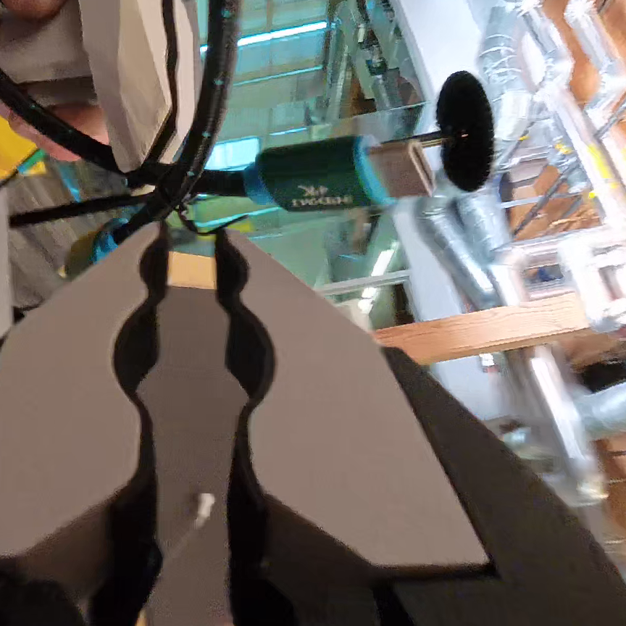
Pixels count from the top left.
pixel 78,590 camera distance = 0.07 meters
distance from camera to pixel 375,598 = 0.07 meters
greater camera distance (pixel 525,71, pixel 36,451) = pixel 525,71
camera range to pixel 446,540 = 0.07 meters
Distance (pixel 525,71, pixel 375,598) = 3.77 meters
